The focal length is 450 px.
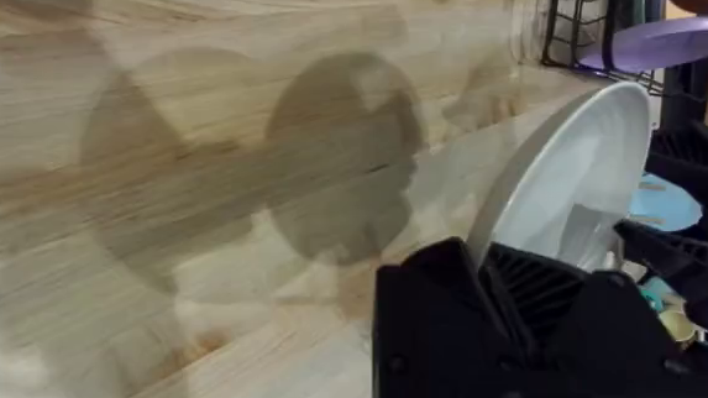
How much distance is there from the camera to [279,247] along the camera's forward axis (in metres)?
0.344

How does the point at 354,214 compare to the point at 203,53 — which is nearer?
the point at 203,53

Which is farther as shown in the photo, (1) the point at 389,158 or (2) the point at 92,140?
(1) the point at 389,158

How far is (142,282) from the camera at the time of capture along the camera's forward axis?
0.945 feet

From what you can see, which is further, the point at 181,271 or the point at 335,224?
the point at 335,224

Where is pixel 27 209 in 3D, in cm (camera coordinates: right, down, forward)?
(-17.3, 0.6, 24.3)

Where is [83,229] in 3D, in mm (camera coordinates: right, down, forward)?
(-154, 17, 261)

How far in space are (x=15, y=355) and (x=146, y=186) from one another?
11.6 cm

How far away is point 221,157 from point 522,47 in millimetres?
352

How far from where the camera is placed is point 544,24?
1.649ft

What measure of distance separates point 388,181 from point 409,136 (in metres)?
0.045

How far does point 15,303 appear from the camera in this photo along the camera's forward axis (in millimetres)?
248

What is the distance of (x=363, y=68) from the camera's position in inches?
14.14

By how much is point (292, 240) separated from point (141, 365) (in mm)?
131

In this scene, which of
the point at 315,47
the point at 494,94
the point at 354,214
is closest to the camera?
the point at 315,47

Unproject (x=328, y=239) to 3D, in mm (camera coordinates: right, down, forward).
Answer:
(-21, 33, 370)

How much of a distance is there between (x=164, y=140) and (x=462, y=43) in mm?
285

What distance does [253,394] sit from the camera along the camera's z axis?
357 millimetres

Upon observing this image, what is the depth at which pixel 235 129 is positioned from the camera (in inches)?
11.99

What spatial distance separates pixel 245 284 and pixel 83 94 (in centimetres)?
16.1

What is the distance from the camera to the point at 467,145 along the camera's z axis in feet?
1.502

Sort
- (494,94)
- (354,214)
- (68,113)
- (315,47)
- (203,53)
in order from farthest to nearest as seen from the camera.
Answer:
(494,94) > (354,214) > (315,47) > (203,53) > (68,113)

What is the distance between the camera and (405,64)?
1.268 ft
